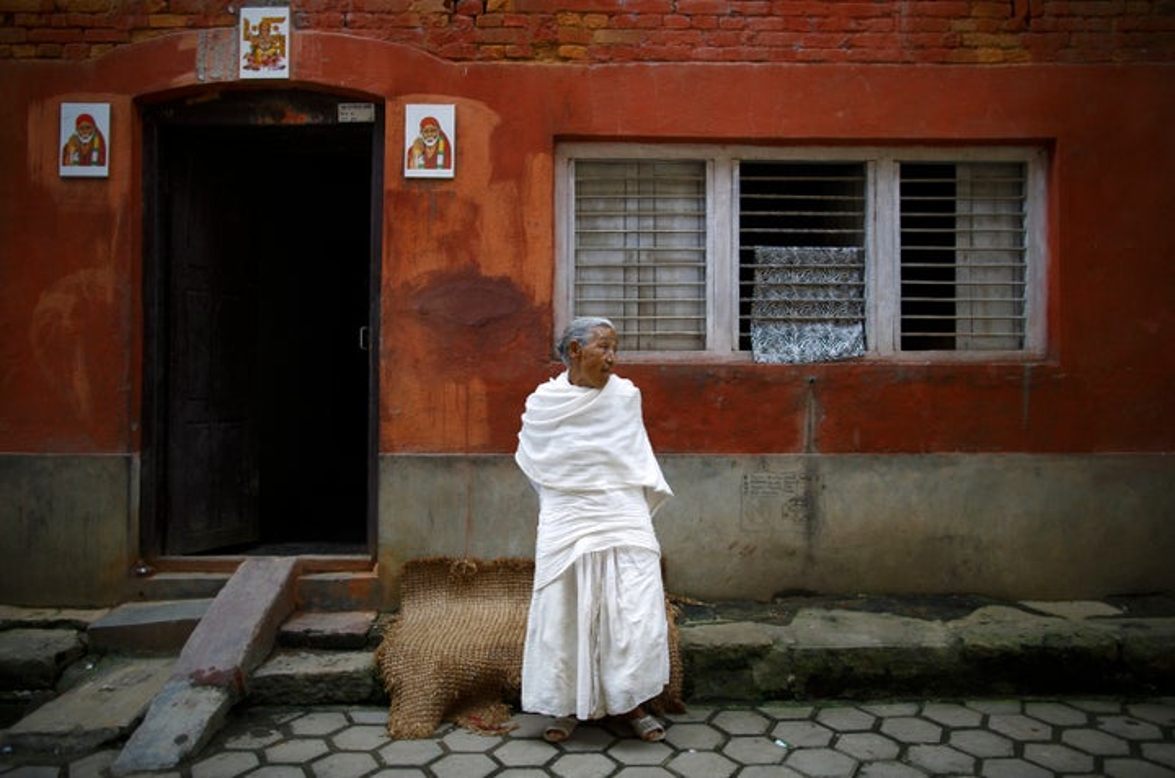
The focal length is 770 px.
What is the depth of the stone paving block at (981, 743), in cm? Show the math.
Opposite edges: (949, 743), (1012, 743)
True size ≈ 27.9 cm
Size in pixels = 1012 − 949 = 63 px
Distance from the camera = focal length × true size / size in pixels = 770 × 27.9 / 63 = 341.0 cm
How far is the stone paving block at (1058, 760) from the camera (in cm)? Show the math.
Opposite edges: (1025, 745), (1090, 771)
True size ≈ 29.4 cm
Size in pixels = √((1090 − 1025)² + (771 − 745)²) = 70 px
Distance from the camera = focal length × true size / size in pixels = 770 × 29.4 / 70 = 323.4 cm
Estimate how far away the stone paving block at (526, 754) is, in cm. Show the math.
Opposite edges: (493, 752), (558, 752)
True size ≈ 27.7 cm
Size in pixels = 558 − 493 = 65 px
Distance from the camera = focal length × true size / size in pixels = 770 × 27.7 / 65 = 328.1 cm
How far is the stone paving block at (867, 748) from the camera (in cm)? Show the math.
Opposite edges: (835, 746), (898, 746)
True size ≈ 27.5 cm
Size in pixels = 898 − 835 = 63 px
Distance from the camera = focal length × true size / size in pixels = 770 × 27.5 / 63 = 336.1 cm
